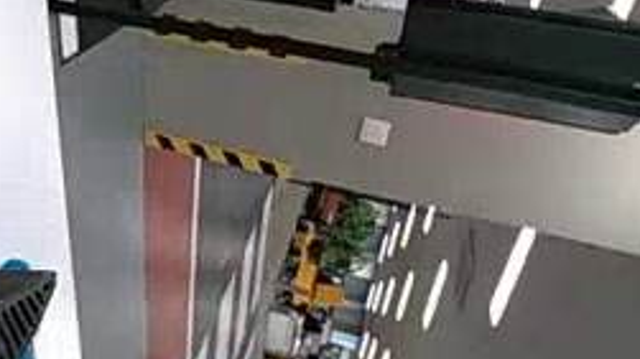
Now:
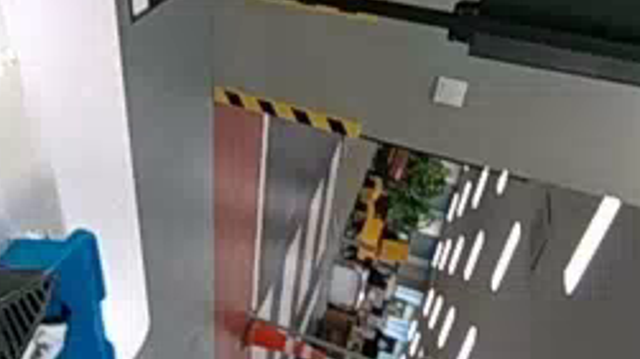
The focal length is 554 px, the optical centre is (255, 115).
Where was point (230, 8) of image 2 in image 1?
[161, 53]
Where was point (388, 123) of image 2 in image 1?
[319, 165]
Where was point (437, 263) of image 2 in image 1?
[370, 305]
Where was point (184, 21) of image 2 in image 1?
[115, 65]
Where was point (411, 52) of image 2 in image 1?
[337, 94]
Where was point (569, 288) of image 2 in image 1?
[495, 321]
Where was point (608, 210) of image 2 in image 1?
[525, 240]
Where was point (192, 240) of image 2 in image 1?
[123, 290]
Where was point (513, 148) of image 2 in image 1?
[433, 182]
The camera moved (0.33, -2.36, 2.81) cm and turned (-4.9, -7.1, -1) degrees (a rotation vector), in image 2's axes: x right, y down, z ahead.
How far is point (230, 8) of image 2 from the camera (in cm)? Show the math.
Match in image 1: (161, 53)
Lens distortion: small
With the camera's turn undone = (161, 53) rotated by (4.9, 7.1, 1) degrees = (231, 4)
Disparity in y = 4 − 8 = -4 px, too small to triangulate
Estimated depth ≈ 268.9 cm
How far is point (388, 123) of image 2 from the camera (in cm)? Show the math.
Match in image 1: (319, 165)
Lens distortion: small
With the camera's turn undone = (319, 165) rotated by (4.9, 7.1, 1) degrees = (389, 120)
Disparity in y = 120 − 123 = -3 px, too small to triangulate
Estimated depth ≈ 264.4 cm
